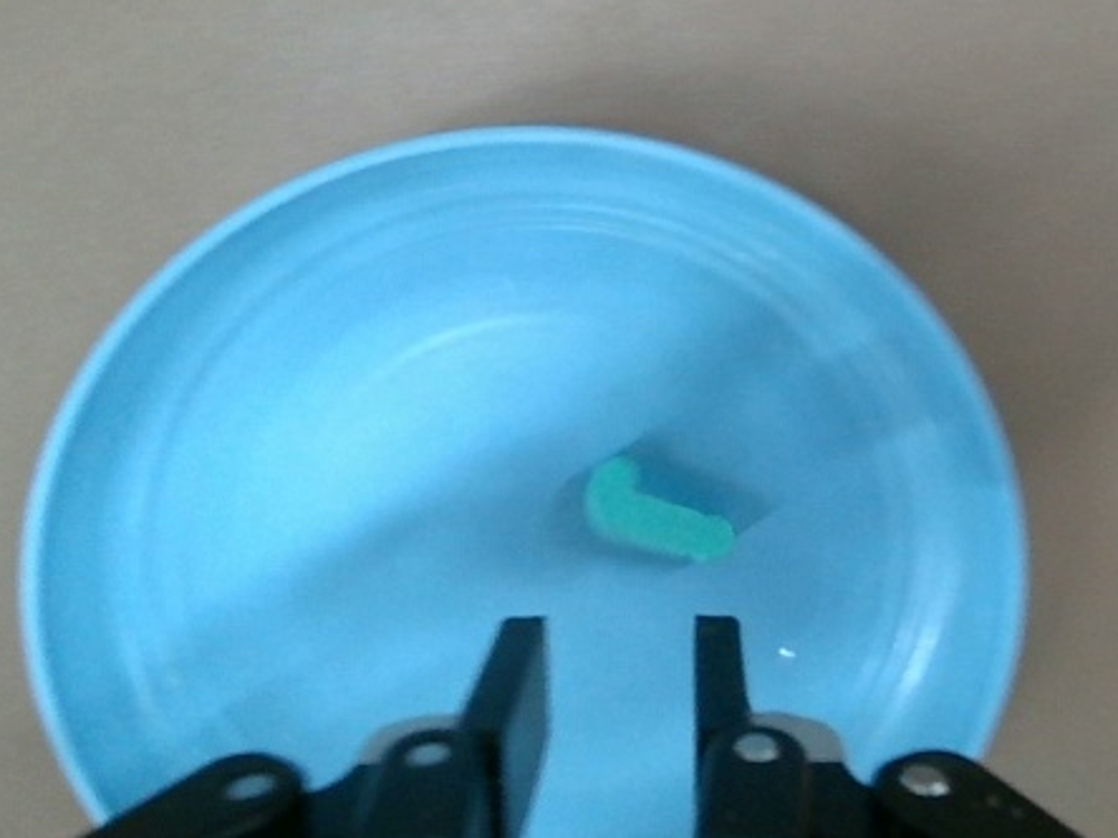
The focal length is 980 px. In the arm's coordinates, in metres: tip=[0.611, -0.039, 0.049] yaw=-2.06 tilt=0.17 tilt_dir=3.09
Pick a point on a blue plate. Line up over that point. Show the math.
Blue plate: at (321, 455)
Spot straight below the gripper: (615, 538)
Offset right in the picture ≈ -0.061 m
Offset up in the picture ≈ 0.019 m
Picture right, in the arm's axes = (cos(yaw), sin(yaw)) = (cos(-2.06), sin(-2.06)) = (-0.470, -0.883)
Picture up, in the arm's axes = (-sin(yaw), cos(yaw)) = (0.883, -0.470)
Move = offset right · picture right + offset up · picture up = -0.061 · (-0.470, -0.883) + 0.019 · (0.883, -0.470) = (0.045, 0.045) m
New position = tip + move = (0.611, -0.039) + (0.045, 0.045) = (0.656, 0.006) m
Distance to move = √(0.045² + 0.045²) = 0.064 m
Already lined up (within 0.02 m)? 0.064 ≥ 0.02, so no
